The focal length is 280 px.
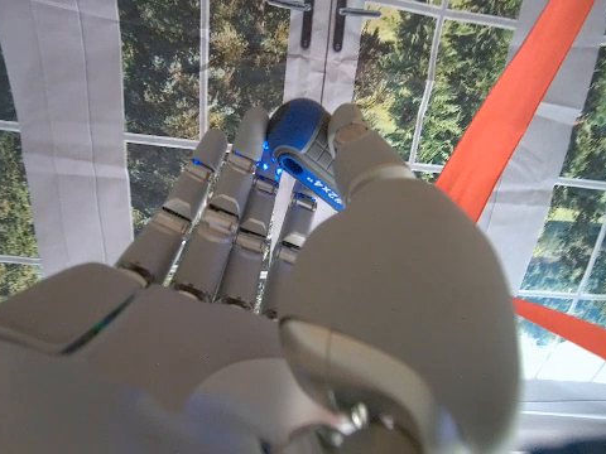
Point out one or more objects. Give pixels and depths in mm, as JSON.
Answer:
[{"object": "blue-handled screwdriver", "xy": [302, 145], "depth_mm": 124}]

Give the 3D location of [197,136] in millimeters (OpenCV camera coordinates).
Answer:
(-160, -126, 414)

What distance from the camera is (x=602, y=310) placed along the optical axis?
0.62 meters

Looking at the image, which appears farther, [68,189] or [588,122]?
[588,122]

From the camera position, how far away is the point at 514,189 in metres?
0.52

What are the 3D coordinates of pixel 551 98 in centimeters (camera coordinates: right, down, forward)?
(38.9, -18.7, 49.4)

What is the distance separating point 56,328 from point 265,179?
0.328ft

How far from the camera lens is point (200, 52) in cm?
38.8

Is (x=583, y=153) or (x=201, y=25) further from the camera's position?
(x=583, y=153)

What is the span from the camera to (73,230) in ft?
1.40

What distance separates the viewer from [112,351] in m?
0.05

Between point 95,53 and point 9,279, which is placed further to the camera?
point 9,279

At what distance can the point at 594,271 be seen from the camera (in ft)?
1.95

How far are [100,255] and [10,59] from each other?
27.7 cm

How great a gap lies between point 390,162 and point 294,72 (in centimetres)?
37.4

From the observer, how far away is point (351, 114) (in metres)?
0.12

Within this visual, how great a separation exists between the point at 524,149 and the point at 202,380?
2.010 feet

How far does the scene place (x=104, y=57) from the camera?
37.1 centimetres
